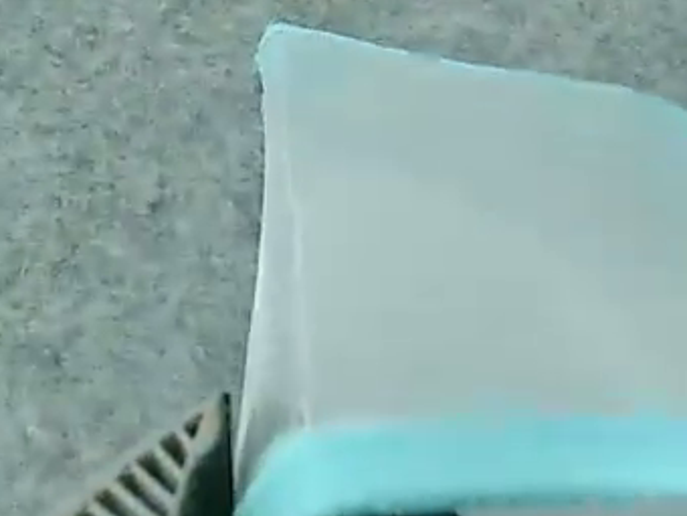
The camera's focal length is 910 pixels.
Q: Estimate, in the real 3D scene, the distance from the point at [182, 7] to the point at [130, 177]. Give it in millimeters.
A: ~67 mm
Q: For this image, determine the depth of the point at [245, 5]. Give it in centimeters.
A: 30.5 cm from the camera.
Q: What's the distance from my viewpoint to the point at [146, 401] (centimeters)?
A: 23.6 cm.
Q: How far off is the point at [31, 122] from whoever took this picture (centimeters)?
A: Looks like 27.4 cm.
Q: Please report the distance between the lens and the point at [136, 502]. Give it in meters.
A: The point at [136, 502] sits about 0.103 m away.
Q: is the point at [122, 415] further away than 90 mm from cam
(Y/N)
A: Y
